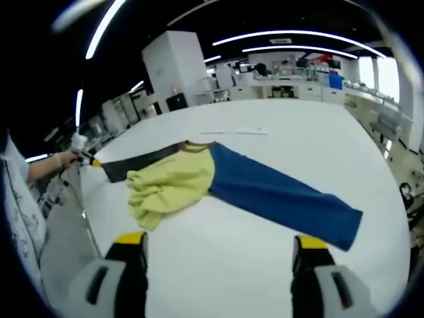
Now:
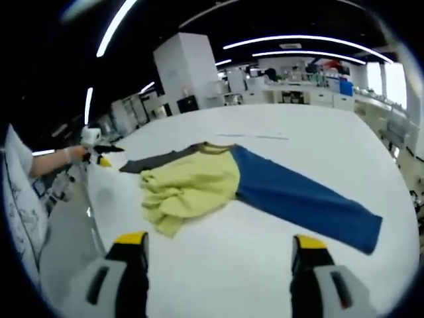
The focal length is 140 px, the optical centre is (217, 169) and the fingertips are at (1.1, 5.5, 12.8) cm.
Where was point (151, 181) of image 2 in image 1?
[136, 181]
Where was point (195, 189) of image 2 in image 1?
[173, 186]
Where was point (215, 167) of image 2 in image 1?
[194, 165]
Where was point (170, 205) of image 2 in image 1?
[151, 201]
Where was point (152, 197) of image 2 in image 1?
[137, 195]
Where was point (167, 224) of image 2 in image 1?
[148, 220]
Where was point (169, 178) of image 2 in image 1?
[151, 177]
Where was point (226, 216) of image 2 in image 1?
[200, 210]
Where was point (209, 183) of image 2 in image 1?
[184, 181]
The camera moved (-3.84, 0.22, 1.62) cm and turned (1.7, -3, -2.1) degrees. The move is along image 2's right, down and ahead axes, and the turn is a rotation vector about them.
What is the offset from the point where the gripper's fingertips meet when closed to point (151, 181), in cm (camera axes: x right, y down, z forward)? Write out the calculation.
In image 1: (136, 181)
Lens distortion: too large to triangulate
Estimated depth ~ 32.6 cm
Right of the camera ~ -17.0 cm
Down from the camera ~ 3.2 cm
Offset = (right, down, depth) - fingertips = (-17.0, 3.2, 32.6) - (1.1, 5.5, 12.8) = (-18.1, -2.3, 19.8) cm
Is that point where the fingertips would close? no
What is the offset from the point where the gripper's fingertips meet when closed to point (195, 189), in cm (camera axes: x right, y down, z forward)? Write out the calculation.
In image 1: (173, 186)
Lens distortion: too large to triangulate
Estimated depth ~ 30.1 cm
Right of the camera ~ -4.9 cm
Down from the camera ~ 4.4 cm
Offset = (right, down, depth) - fingertips = (-4.9, 4.4, 30.1) - (1.1, 5.5, 12.8) = (-6.0, -1.1, 17.3) cm
Is that point where the fingertips would close? no
